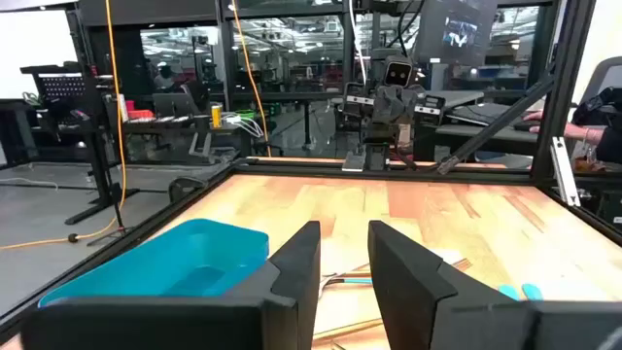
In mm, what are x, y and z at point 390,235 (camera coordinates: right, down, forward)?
(22, 17, 92)

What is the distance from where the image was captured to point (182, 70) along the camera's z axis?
3.551m

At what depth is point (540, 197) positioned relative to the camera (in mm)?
633

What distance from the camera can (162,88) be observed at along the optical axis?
360.4 centimetres

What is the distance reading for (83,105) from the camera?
6.806 ft

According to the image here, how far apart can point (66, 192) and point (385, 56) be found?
142.98 inches

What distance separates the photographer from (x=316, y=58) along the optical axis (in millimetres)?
3506

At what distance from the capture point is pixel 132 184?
10.825 feet

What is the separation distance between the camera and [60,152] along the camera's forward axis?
12.573ft

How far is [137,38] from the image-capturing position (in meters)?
3.476

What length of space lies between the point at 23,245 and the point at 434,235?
2751mm

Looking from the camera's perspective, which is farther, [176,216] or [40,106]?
[40,106]

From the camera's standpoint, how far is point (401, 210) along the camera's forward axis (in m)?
0.586

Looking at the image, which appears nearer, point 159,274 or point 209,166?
point 159,274

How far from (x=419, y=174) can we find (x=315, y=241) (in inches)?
27.61

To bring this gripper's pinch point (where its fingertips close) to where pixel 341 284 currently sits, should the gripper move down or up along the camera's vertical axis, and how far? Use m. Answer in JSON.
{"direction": "down", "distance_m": 0.110}

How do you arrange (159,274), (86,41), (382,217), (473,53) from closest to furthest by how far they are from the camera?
(159,274) < (382,217) < (473,53) < (86,41)

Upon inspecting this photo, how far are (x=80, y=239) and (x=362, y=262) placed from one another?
8.229 feet

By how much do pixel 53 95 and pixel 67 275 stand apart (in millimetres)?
2356

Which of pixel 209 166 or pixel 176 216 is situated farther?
pixel 209 166

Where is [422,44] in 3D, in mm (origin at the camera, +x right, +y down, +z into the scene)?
(336, -415, 969)

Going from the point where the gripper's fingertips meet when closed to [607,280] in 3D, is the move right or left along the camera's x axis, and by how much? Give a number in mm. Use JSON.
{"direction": "right", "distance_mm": 348}

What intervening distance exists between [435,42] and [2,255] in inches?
108.66

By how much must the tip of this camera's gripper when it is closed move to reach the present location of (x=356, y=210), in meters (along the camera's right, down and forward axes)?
(0.069, 0.041, 0.479)

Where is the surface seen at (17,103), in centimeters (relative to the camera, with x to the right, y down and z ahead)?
(-326.8, -82.4, 344.3)

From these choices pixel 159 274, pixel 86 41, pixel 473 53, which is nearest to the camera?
pixel 159 274

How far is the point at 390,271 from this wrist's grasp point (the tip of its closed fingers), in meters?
0.029
